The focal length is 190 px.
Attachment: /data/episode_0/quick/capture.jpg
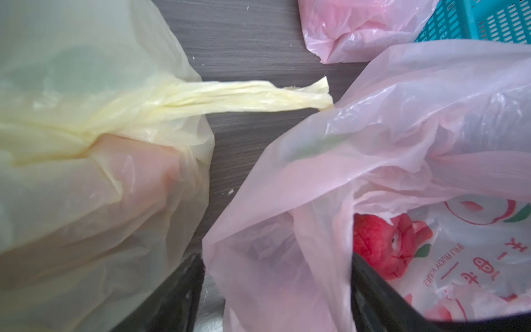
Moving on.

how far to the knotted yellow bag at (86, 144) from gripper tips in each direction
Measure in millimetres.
Left: 87 millimeters, then up: 55 millimeters, then forward: 20 millimeters

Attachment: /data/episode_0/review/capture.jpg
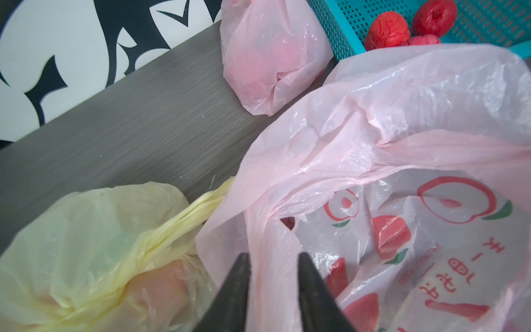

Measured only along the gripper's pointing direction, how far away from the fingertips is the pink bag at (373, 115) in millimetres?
80 millimeters

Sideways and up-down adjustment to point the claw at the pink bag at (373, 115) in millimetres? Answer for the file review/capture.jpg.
Right: 81 millimeters, then up: 53 millimeters

